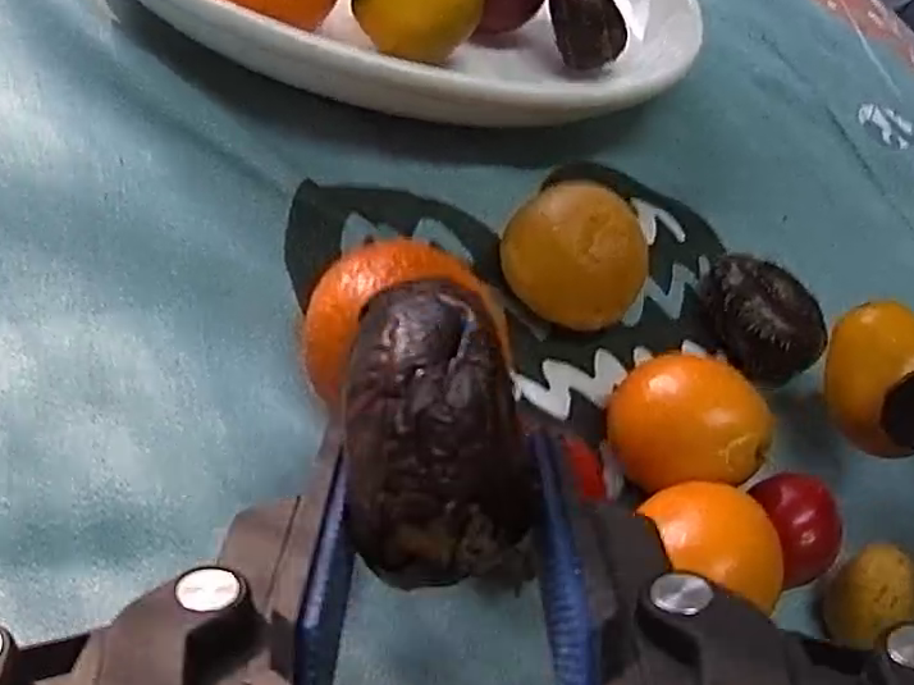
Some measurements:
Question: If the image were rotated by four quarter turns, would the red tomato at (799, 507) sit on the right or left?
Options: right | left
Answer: right

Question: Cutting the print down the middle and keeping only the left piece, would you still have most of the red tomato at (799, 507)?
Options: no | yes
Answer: no

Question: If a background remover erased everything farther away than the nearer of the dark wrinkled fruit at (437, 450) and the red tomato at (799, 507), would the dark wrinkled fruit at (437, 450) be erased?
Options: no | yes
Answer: no

